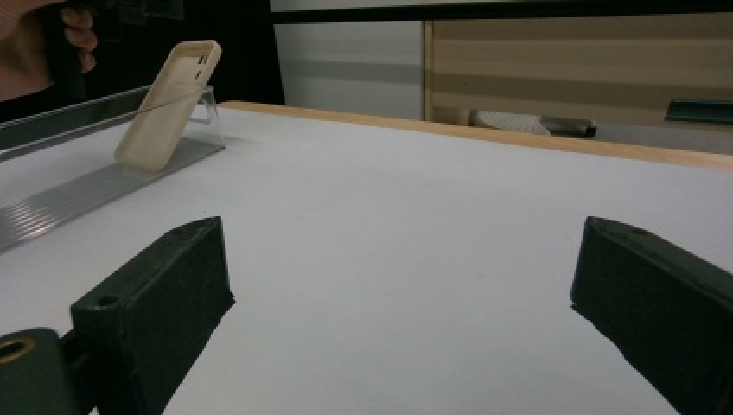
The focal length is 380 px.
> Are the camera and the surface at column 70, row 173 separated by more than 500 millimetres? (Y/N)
N
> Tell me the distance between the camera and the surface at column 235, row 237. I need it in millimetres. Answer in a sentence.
The z-distance from the camera to the surface at column 235, row 237 is 291 millimetres.
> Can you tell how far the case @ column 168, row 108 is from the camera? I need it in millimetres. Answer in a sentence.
The case @ column 168, row 108 lies at roughly 394 millimetres from the camera.
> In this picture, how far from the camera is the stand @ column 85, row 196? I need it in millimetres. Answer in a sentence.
The picture puts the stand @ column 85, row 196 at a depth of 358 millimetres.
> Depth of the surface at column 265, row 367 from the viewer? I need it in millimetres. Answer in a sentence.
The camera sees the surface at column 265, row 367 at a depth of 190 millimetres.
